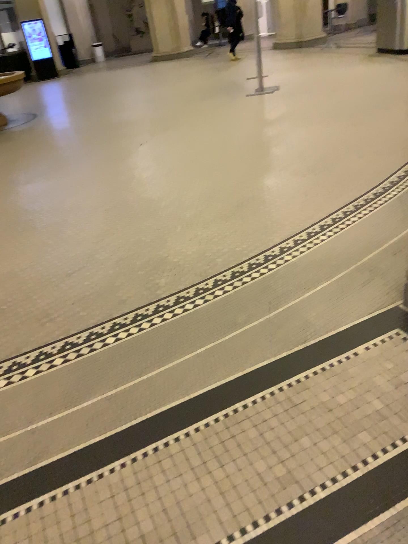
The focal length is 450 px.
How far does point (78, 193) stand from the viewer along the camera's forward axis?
13.7 ft

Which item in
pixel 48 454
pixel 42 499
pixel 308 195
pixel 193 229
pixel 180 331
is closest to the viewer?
pixel 42 499

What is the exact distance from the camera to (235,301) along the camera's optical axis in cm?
230

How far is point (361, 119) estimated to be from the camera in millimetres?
4949

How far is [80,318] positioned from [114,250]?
2.45 feet

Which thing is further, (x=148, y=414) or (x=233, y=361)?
(x=233, y=361)

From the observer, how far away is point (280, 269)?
8.18 feet

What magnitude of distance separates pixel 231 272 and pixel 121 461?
1.26 m

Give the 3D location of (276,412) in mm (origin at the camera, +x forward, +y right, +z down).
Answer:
(1644, 267, 533)

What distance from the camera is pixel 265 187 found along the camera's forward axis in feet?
11.9

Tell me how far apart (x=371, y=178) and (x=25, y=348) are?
273 centimetres

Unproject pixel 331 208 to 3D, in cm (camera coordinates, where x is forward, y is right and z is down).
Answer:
(311, 89, -40)

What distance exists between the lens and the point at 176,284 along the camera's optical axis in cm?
252

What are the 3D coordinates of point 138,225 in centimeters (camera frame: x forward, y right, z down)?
(333, -48, -30)

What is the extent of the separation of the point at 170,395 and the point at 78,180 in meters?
3.26

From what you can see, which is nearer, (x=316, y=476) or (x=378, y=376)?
(x=316, y=476)

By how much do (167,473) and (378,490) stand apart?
0.65m

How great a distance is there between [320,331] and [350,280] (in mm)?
430

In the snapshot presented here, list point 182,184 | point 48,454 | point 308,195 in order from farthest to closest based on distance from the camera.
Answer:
point 182,184
point 308,195
point 48,454

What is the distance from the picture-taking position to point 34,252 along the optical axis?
3.19 metres

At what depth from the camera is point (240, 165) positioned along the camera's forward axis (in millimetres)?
4188

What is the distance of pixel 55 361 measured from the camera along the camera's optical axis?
209 centimetres

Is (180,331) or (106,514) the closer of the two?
(106,514)
